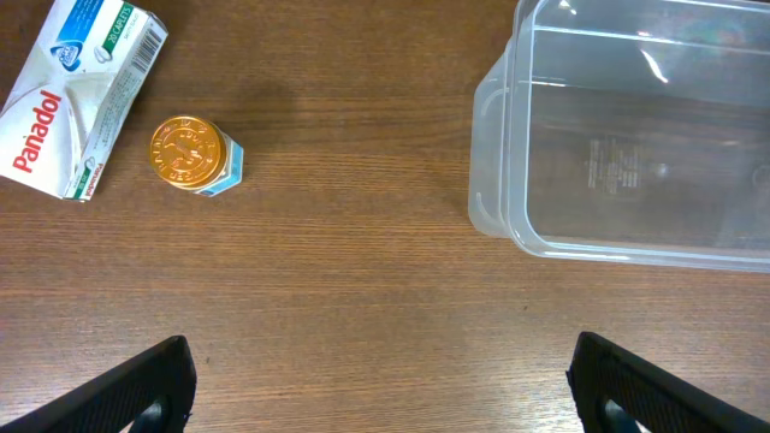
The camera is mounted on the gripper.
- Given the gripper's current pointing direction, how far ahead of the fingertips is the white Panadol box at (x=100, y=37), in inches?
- 7.0 in
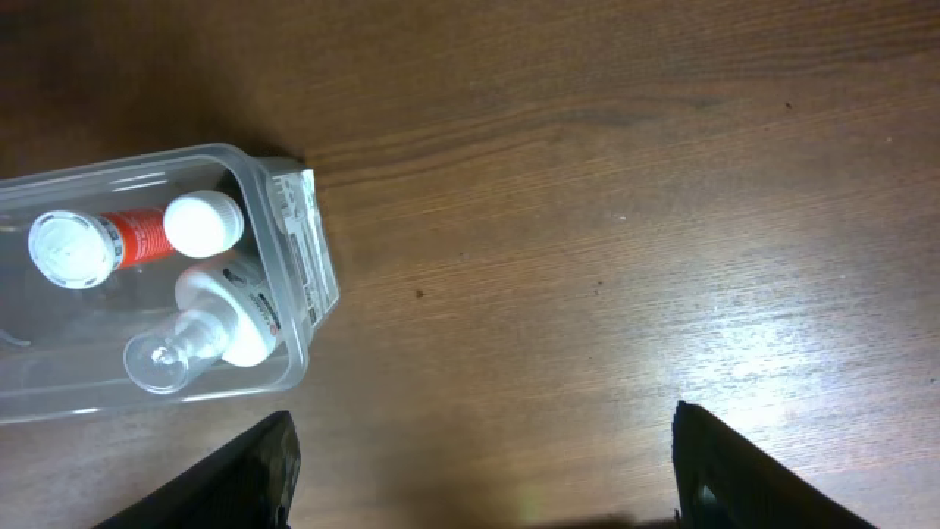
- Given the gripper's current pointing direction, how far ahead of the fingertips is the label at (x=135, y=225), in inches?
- 5.5 in
